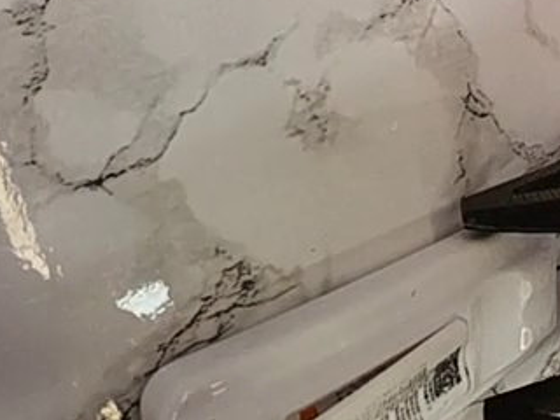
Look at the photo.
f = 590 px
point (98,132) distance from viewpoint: 107 mm
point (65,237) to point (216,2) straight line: 56 mm
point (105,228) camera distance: 110 mm
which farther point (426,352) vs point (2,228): point (426,352)
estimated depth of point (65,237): 106 mm
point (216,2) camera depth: 116 mm
